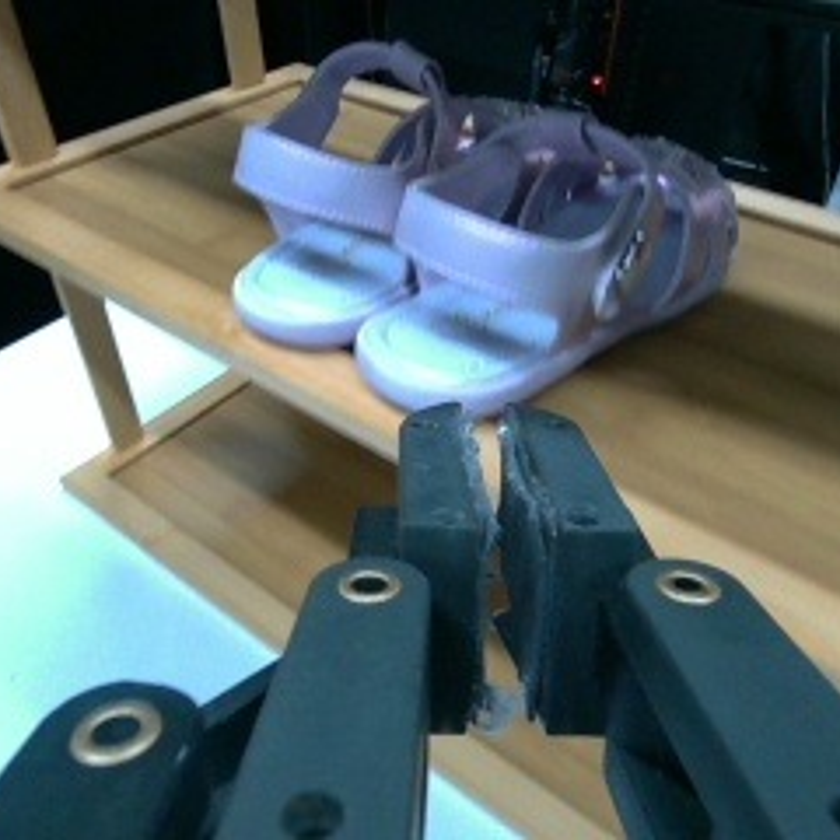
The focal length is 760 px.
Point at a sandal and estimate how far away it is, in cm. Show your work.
Pixel: (547, 201)
Edges: (473, 150), (586, 355)
Size in pixels = sqrt((586 - 473)^2 + (355 - 150)^2) = 234 px
Physical size ≈ 7.0 cm
Distance = focal length * physical size / size in pixels = 760 * 7.0 / 234 = 22.7 cm
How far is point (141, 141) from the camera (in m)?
0.378
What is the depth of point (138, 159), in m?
0.365
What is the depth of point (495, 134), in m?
0.231
